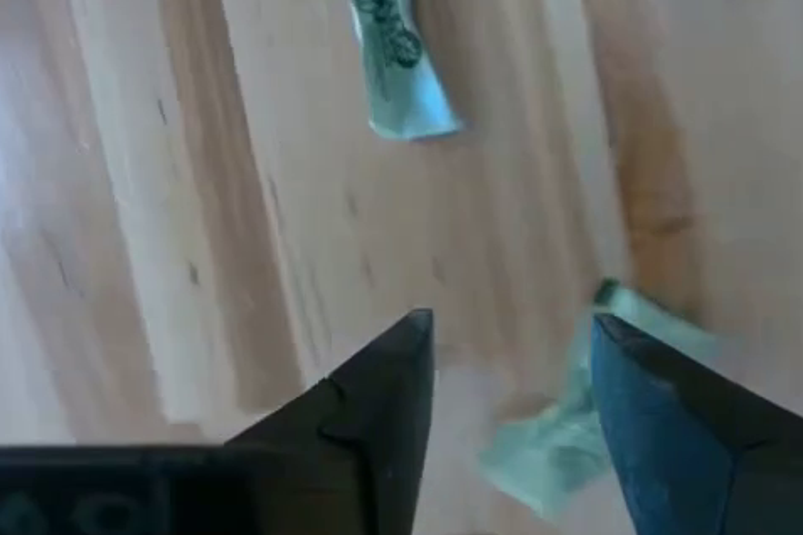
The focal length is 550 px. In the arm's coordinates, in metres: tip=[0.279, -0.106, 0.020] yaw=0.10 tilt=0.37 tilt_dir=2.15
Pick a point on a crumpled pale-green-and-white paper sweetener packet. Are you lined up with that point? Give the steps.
Crumpled pale-green-and-white paper sweetener packet: pixel (576, 419)
Where the gripper would land: (529, 322)
Error right in the picture ≈ 0.011 m
Error up in the picture ≈ -0.023 m
Picture right, in the arm's axes = (cos(yaw), sin(yaw)) = (cos(0.10), sin(0.10)) = (0.995, 0.100)
Picture up, in the arm's axes = (-sin(yaw), cos(yaw)) = (-0.100, 0.995)
Move = error right * picture right + error up * picture up = 0.011 * (0.995, 0.100) + (-0.023) * (-0.100, 0.995) = (0.013, -0.022) m
Goal = tip + move = (0.279, -0.106) + (0.013, -0.022) = (0.292, -0.128) m
Length of the move = sqrt(0.013^2 + (-0.022)^2) = 0.026 m
Lined up (within 0.02 m)? 0.026 >= 0.02, so no
